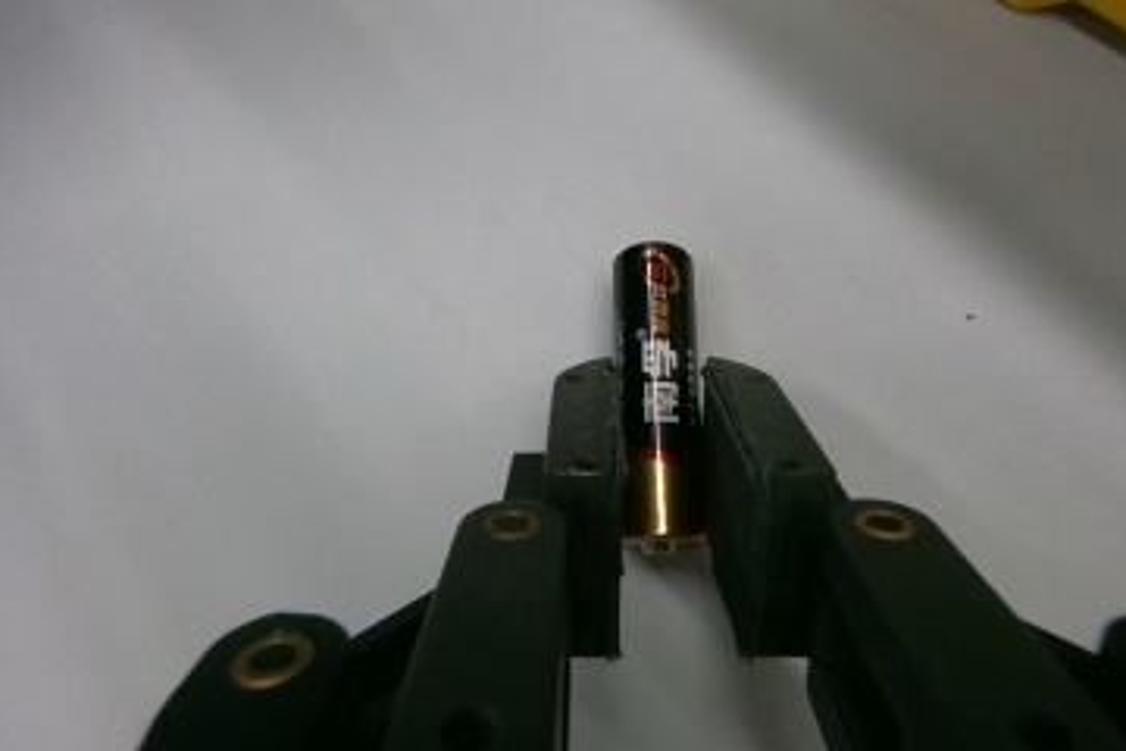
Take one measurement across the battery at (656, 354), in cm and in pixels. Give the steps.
True size ≈ 4.4 cm
Edges: (652, 242), (664, 548)
Apparent size = √((664 − 652)² + (548 − 242)²) = 306 px
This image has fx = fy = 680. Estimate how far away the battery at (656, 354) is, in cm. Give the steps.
Depth = focal length × true size ÷ apparent size = 680 × 4.4 ÷ 306 = 9.8 cm
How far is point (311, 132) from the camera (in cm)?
14.3
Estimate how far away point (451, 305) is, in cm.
12.5
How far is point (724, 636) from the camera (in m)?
0.100
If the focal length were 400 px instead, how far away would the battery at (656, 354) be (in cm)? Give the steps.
Depth = focal length × true size ÷ apparent size = 400 × 4.4 ÷ 306 = 5.8 cm
